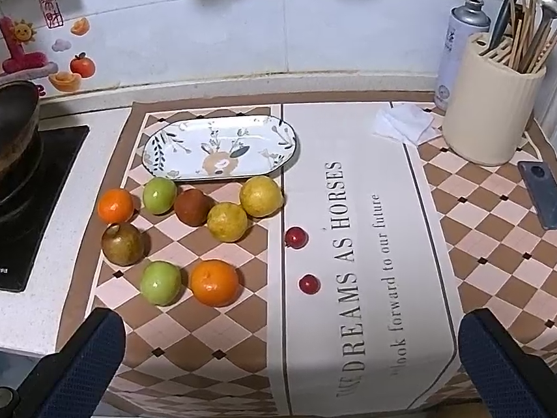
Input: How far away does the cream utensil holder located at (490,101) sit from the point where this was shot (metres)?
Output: ~0.585 metres
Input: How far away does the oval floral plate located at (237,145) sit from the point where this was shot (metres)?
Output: ~0.717 metres
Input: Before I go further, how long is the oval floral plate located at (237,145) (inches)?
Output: ~10.9 inches
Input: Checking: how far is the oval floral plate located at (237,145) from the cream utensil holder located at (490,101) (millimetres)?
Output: ~446 millimetres
